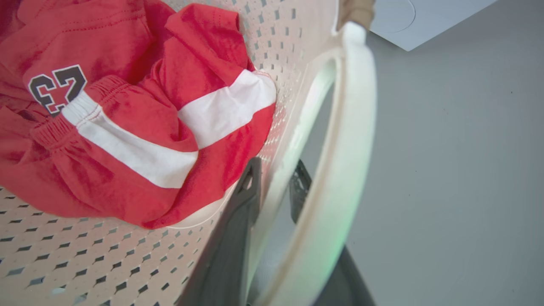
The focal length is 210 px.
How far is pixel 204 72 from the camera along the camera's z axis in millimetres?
203
